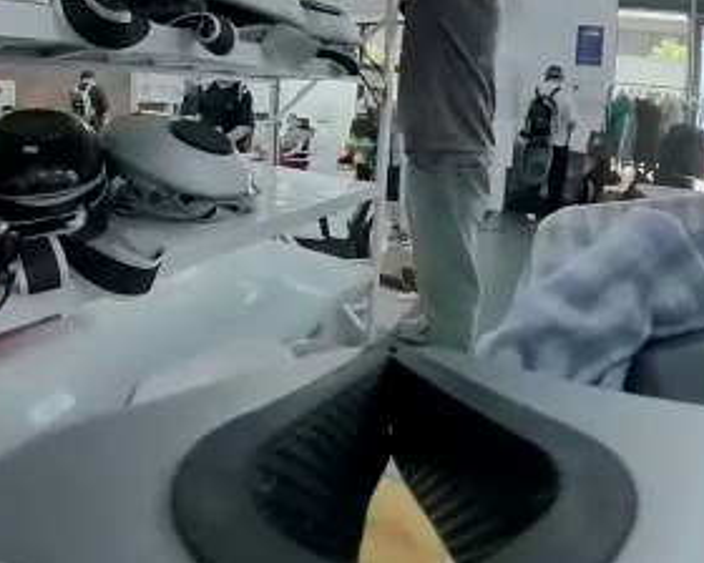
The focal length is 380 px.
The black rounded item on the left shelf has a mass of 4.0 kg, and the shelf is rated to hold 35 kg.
- Distance to the spot at pixel x=478, y=16 exceeds distance to the point located at x=644, y=280 by how much in millimeters?
- About 665 mm
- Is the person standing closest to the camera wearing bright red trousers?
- No, they're a pale greyish colour.
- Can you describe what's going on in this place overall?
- It's a bright indoor space with white shelving on the left holding rounded black and light-coloured items with straps. A person stands just beyond the gripper, and a few other people are further back, some with backpacks. On the right there's a rumpled bluish fabric, with clothes hanging on a rack in the background.
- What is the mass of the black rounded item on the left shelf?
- The black rounded item has a mass of 4.0 kg.
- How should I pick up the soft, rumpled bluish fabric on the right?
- Pinch a raised fold gently and lift slowly so it doesn't snag on what's beneath it.
- Estimate the camera's range to the spot at pixel x=325, y=312. [millimeters]
- About 1302 mm
